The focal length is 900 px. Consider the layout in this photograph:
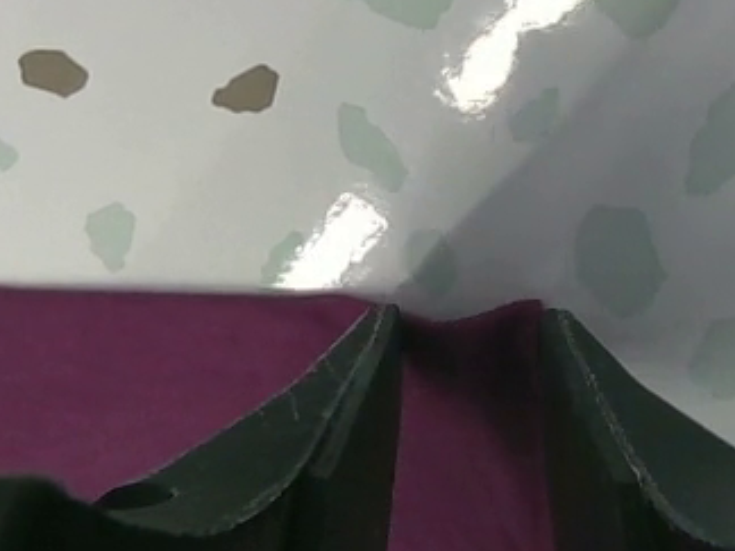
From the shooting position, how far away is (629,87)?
0.133 meters

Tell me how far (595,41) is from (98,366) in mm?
115

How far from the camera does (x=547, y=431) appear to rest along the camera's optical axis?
0.133 meters

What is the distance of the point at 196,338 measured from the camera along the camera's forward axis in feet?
0.572

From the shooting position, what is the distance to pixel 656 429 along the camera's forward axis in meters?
0.091

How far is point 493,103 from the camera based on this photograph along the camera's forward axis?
14.1cm

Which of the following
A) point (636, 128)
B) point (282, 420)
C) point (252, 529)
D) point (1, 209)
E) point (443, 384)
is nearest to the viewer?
point (252, 529)

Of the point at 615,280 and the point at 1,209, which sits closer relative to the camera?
the point at 615,280

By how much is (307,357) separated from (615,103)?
72 mm

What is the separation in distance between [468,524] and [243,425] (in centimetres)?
8.1

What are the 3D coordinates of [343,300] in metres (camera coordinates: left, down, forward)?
(0.004, 0.004, 0.161)

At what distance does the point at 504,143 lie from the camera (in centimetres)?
14.3

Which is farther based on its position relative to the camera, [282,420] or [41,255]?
[41,255]

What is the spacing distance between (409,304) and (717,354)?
53 millimetres

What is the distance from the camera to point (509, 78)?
139mm

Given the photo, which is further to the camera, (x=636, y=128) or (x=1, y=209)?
(x=1, y=209)

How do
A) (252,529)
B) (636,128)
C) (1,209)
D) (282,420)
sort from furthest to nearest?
1. (1,209)
2. (636,128)
3. (282,420)
4. (252,529)

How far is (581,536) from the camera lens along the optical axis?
92 mm

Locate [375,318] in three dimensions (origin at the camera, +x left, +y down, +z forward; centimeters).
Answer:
(-0.2, 0.7, 14.3)

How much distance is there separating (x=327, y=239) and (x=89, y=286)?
51mm

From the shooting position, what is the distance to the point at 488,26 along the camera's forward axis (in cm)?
13.7

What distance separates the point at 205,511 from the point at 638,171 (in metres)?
0.092

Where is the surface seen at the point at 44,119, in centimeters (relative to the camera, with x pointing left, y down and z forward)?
(5.9, -2.9, 16.9)
